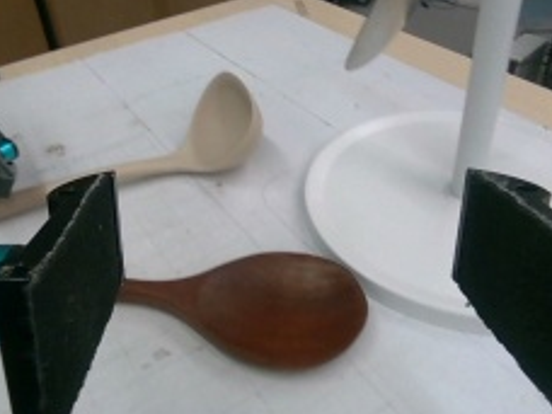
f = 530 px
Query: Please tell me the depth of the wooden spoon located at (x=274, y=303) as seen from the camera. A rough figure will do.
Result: 28 centimeters
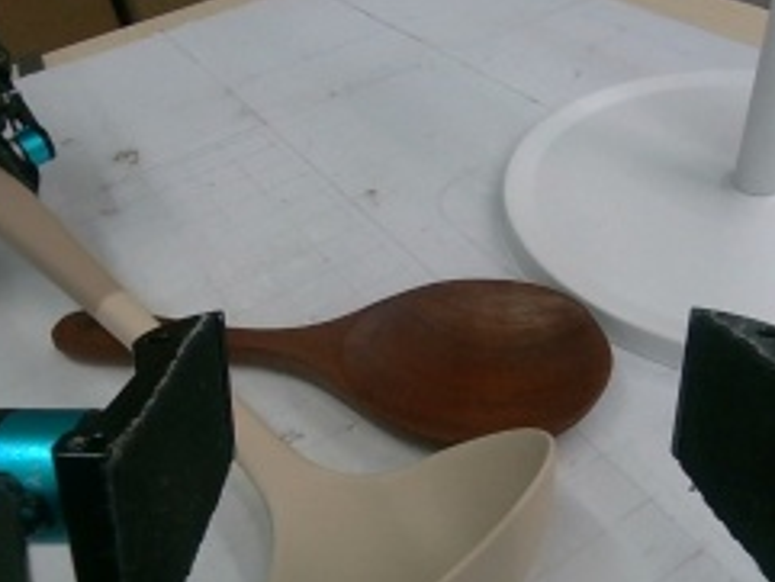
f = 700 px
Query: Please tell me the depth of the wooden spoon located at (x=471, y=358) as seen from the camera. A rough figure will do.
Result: 24 centimeters
